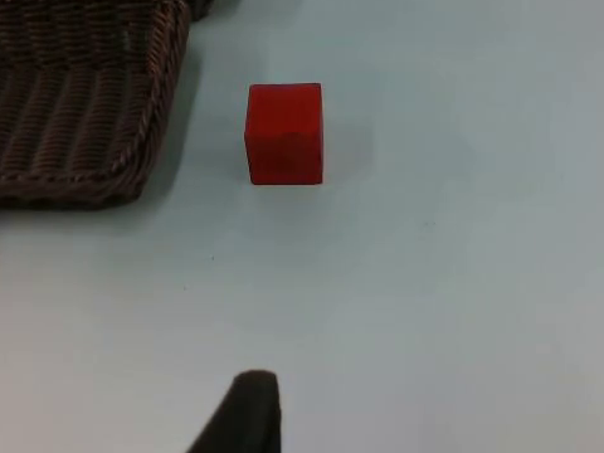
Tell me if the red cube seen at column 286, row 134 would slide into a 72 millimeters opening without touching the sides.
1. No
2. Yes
2
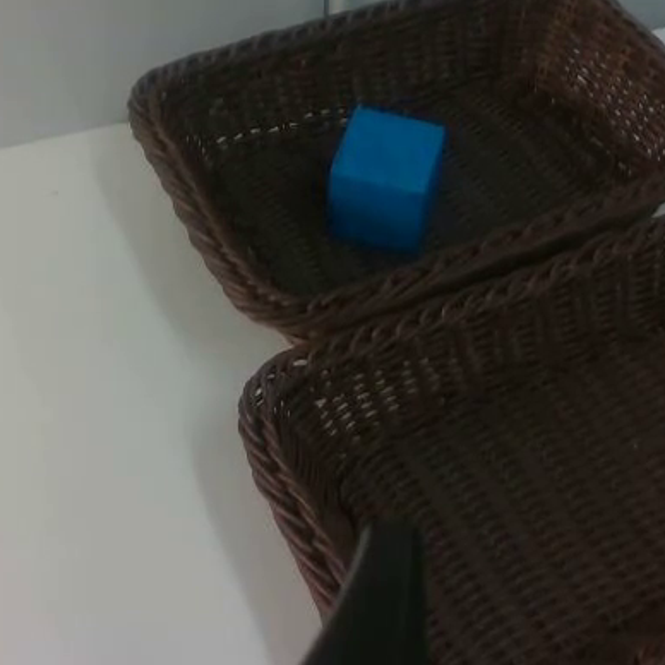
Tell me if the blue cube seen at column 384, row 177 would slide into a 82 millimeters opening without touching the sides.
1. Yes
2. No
1
